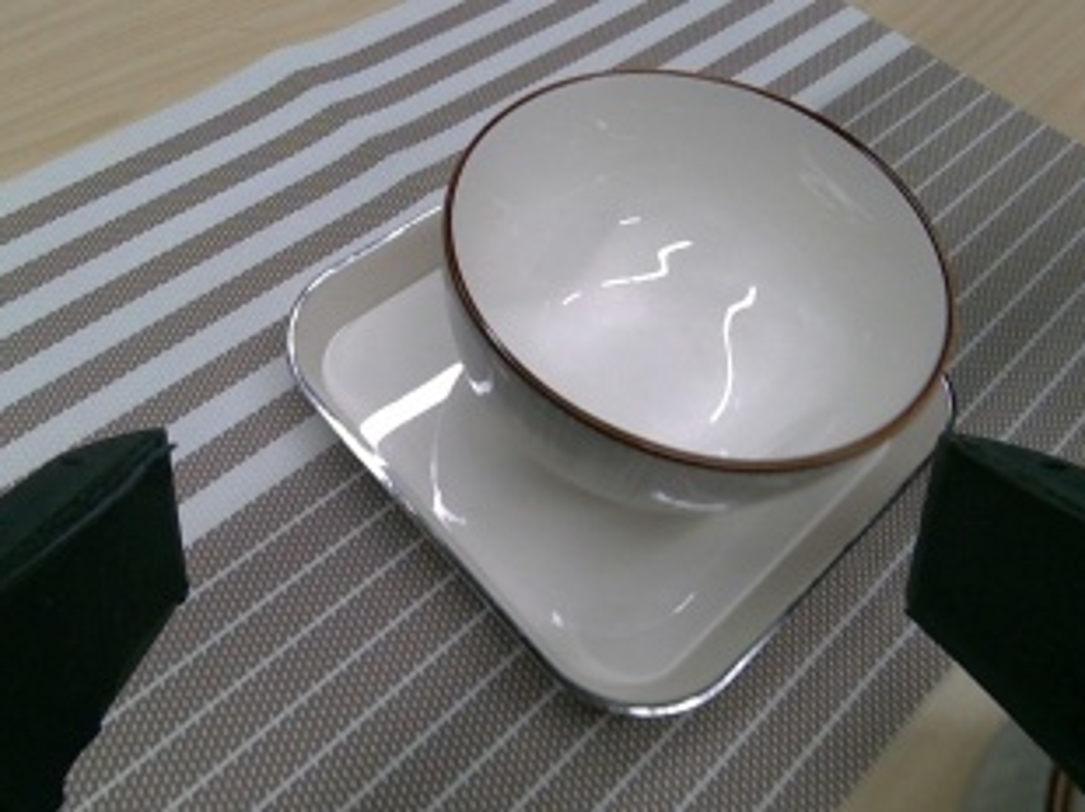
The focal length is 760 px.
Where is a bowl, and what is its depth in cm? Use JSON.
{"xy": [715, 208], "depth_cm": 19.8}
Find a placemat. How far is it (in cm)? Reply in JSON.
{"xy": [344, 708], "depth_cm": 18.2}
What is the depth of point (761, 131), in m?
0.20
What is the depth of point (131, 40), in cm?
29.6
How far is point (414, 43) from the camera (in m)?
0.31
